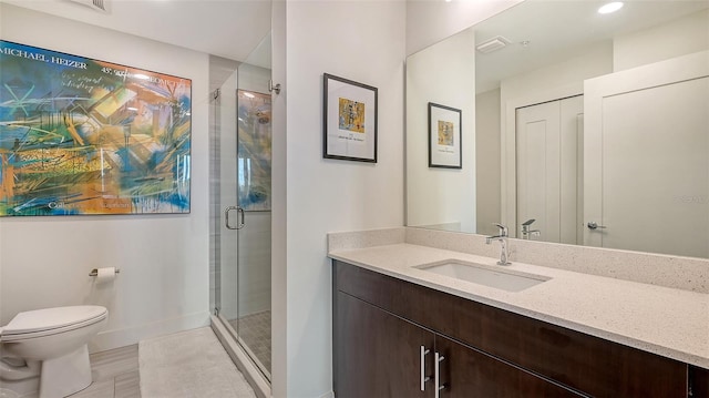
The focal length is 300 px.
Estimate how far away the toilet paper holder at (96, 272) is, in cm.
225.4
